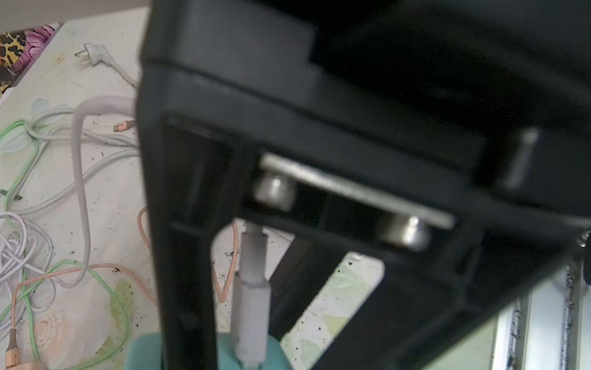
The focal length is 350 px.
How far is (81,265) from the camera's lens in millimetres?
353

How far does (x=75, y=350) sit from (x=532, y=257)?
379mm

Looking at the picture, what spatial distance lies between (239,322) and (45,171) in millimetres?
488

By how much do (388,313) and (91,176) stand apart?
45.4cm

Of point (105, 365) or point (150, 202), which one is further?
point (105, 365)

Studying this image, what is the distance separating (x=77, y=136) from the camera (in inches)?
17.45

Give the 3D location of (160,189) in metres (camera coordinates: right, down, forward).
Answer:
(-0.017, 0.000, 0.043)

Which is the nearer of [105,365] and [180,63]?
[180,63]

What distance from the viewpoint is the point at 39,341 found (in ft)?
1.017

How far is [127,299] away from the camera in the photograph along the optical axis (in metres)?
0.332

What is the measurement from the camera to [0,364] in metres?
0.297

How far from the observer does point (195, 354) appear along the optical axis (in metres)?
0.055

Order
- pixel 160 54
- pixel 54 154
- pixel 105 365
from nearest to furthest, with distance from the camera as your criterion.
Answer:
1. pixel 160 54
2. pixel 105 365
3. pixel 54 154

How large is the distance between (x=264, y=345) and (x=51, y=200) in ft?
1.445

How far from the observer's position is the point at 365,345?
0.213 ft

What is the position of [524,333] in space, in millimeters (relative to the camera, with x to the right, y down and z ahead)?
(168, 108, 313)

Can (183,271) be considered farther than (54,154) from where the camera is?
No

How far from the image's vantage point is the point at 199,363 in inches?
2.21

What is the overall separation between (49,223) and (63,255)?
0.055 metres

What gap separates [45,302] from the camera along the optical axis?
1.089ft

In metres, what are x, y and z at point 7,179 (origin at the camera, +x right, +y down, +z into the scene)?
(-0.408, -0.011, 0.429)

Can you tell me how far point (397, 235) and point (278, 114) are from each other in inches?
1.03

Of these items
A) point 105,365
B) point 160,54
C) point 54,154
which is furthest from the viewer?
point 54,154
